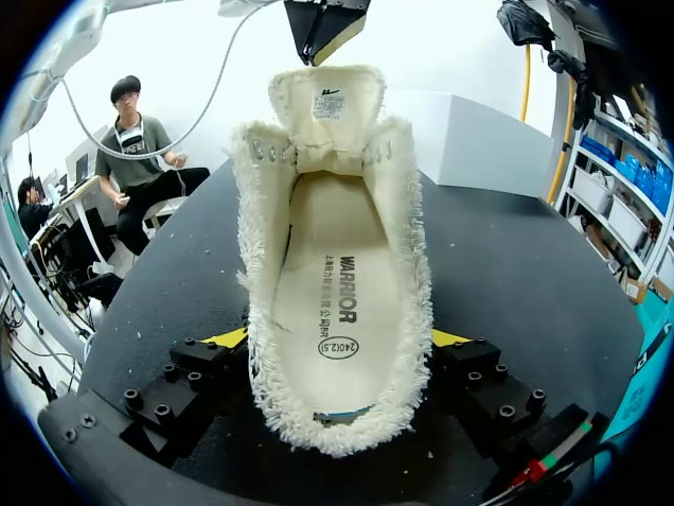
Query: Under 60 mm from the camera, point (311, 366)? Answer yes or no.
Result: No
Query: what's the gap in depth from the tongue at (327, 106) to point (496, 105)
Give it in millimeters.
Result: 1013
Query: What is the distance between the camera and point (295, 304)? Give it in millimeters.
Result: 109
